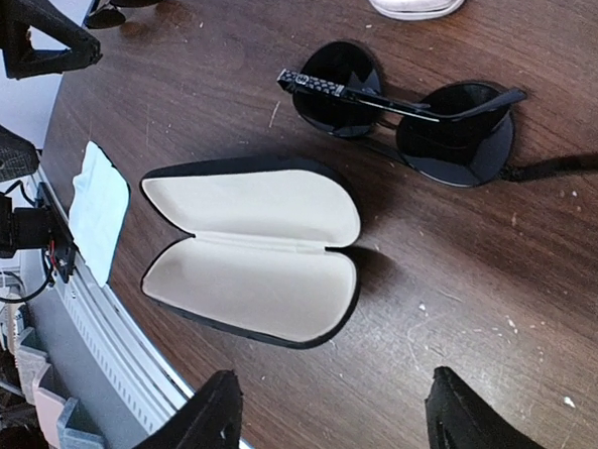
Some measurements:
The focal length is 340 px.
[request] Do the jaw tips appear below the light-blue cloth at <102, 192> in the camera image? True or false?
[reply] true
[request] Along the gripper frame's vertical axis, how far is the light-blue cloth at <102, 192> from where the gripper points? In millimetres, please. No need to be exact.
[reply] down: 32 millimeters
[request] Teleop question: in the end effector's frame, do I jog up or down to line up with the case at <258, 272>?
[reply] down
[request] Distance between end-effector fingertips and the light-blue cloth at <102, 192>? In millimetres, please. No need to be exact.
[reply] about 353 millimeters
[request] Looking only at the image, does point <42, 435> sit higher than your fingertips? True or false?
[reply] false
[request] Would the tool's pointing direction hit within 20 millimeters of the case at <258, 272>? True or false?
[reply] false
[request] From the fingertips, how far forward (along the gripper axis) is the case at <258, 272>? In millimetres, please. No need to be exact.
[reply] about 104 millimeters
